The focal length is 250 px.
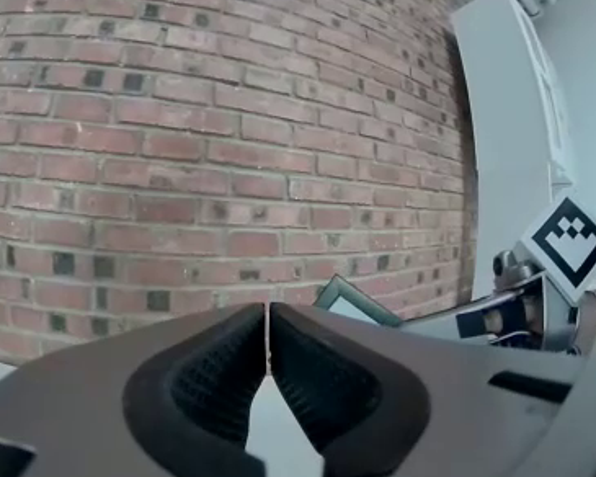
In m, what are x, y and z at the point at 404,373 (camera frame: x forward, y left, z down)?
(0.059, -0.027, 0.034)

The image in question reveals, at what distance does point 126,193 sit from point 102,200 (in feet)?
0.156

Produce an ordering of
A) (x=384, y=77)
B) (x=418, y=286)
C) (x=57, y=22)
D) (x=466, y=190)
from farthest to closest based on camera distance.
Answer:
1. (x=466, y=190)
2. (x=418, y=286)
3. (x=384, y=77)
4. (x=57, y=22)

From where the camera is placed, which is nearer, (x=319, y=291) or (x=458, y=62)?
(x=319, y=291)

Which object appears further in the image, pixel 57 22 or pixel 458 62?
pixel 458 62

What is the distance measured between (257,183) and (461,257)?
846 millimetres

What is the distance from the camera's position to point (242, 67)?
43.9cm

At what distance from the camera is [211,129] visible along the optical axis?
43.3cm

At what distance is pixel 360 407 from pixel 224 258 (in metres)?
0.450

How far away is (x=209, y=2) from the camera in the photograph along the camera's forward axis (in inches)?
14.77

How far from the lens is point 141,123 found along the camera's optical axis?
0.370 metres

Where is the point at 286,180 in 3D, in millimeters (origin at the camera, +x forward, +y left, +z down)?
(524, 24, -125)

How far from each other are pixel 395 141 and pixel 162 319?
2.432ft

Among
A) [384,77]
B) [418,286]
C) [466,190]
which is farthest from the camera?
[466,190]

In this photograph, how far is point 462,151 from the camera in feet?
2.810

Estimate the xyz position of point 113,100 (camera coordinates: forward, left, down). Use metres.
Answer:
(0.337, 0.346, -0.246)

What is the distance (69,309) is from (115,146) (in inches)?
12.85

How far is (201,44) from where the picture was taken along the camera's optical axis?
0.390m

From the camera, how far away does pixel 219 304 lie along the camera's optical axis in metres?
0.493

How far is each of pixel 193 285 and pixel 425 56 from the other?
41.68 inches

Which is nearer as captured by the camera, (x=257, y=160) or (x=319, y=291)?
(x=257, y=160)

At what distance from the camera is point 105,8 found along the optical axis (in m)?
0.277

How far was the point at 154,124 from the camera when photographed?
1.252 feet
